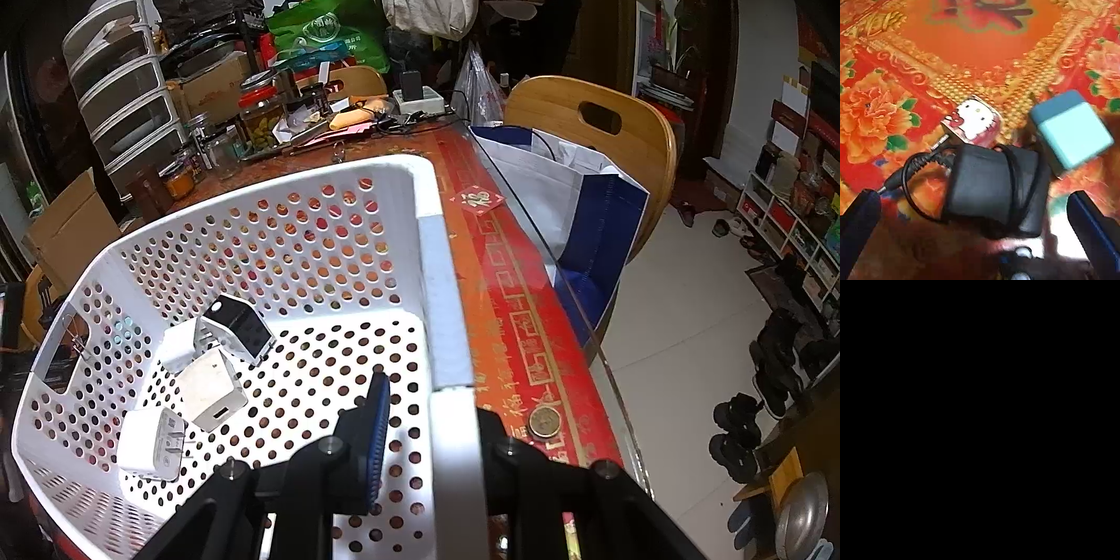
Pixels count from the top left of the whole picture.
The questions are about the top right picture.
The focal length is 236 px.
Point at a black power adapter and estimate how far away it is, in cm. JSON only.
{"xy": [995, 187], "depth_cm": 11.8}
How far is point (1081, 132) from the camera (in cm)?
13.7
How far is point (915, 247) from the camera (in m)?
0.140
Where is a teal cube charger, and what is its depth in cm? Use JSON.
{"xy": [1072, 132], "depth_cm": 13.7}
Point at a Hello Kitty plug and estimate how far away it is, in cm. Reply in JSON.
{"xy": [975, 122], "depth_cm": 14.5}
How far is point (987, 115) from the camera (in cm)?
14.7
